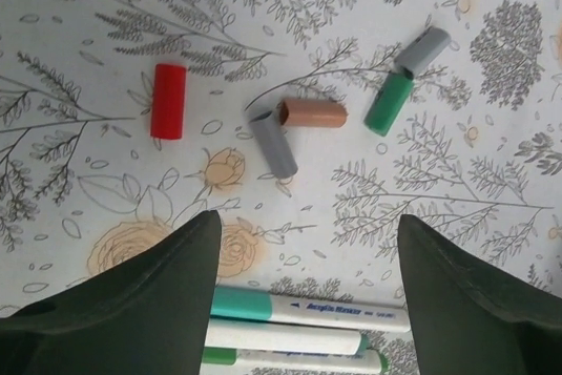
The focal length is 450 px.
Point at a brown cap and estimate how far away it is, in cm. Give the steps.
Pixel: (302, 111)
Edges: (279, 111), (346, 115)
Size in the image = sqrt((346 - 279)^2 + (115 - 111)^2) = 67 px
Physical size ≈ 3.2 cm
Depth = focal length * physical size / size in the image = 450 * 3.2 / 67 = 21.5 cm
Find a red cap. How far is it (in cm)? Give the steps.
Pixel: (169, 94)
Edges: (165, 139), (170, 64)
Size in the image = sqrt((170 - 165)^2 + (139 - 64)^2) = 75 px
Physical size ≈ 3.0 cm
Depth = focal length * physical size / size in the image = 450 * 3.0 / 75 = 18.0 cm
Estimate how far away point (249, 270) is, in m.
0.220
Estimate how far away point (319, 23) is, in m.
0.212
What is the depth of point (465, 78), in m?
0.254
